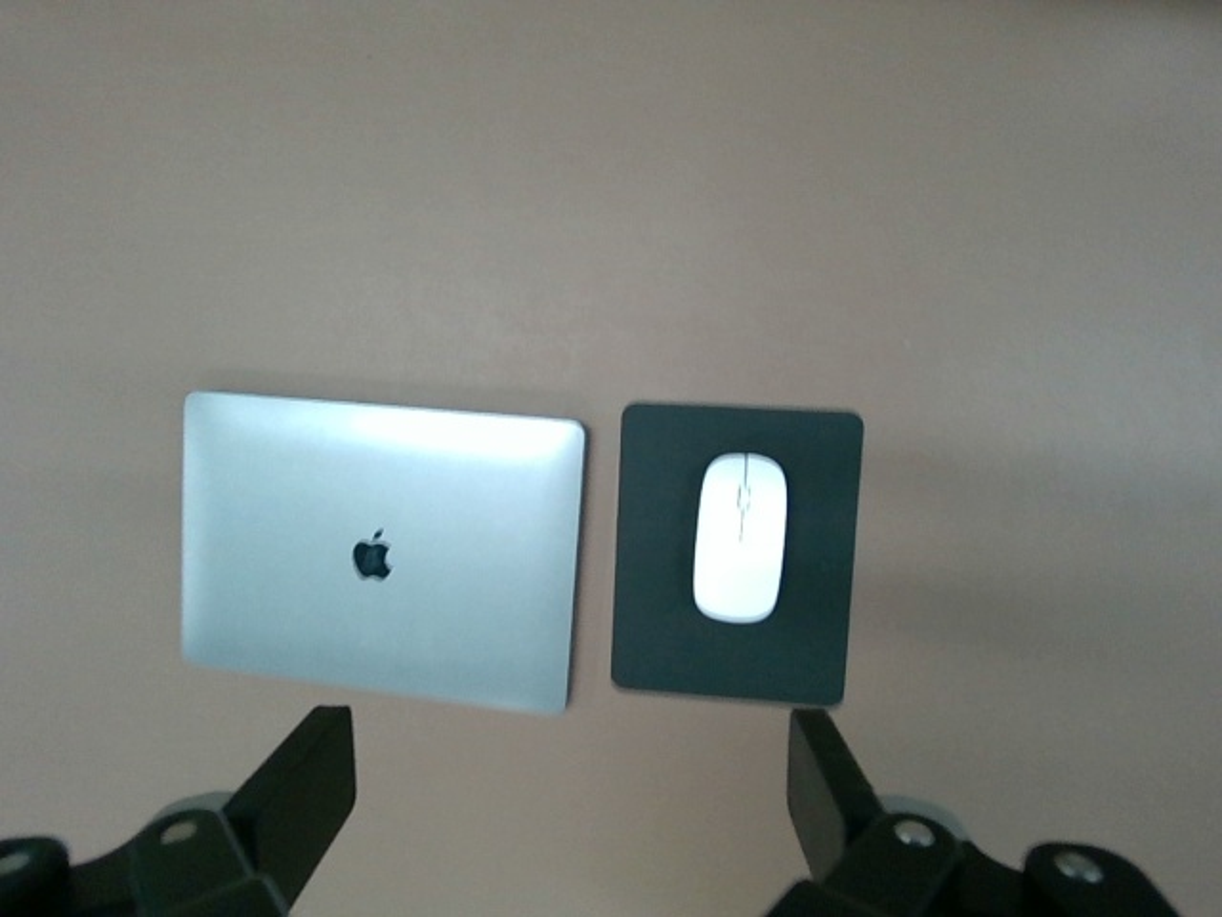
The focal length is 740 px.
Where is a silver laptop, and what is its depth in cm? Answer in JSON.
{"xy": [375, 545], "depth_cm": 54.3}
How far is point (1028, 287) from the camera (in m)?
0.479
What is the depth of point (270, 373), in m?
0.547
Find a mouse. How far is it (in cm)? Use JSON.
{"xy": [745, 495], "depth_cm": 50.0}
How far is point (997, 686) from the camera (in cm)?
50.4
